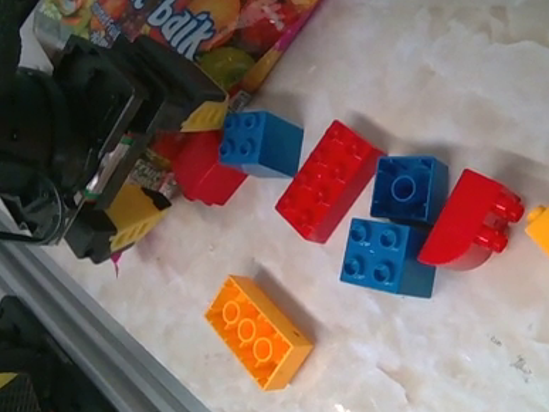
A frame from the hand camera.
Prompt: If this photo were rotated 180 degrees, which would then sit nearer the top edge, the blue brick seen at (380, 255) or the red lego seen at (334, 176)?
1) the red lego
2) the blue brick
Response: 2)

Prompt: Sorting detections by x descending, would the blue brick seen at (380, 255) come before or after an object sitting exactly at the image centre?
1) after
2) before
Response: 2)

